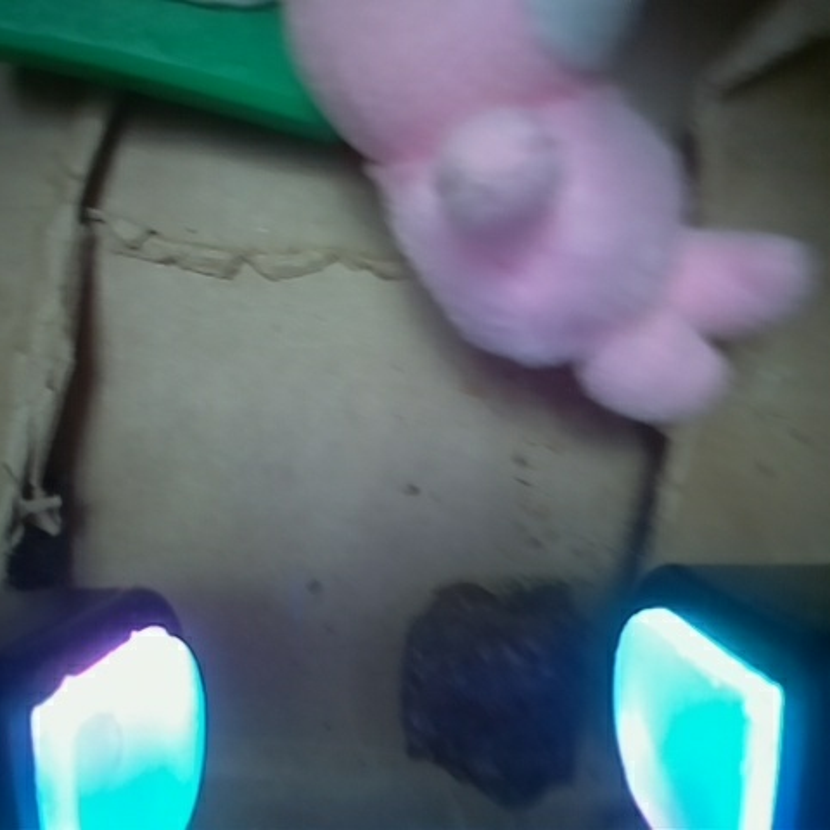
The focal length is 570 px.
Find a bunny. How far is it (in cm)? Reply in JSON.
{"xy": [535, 197], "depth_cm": 5.9}
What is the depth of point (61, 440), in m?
0.105
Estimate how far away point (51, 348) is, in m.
0.097
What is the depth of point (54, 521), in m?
0.098
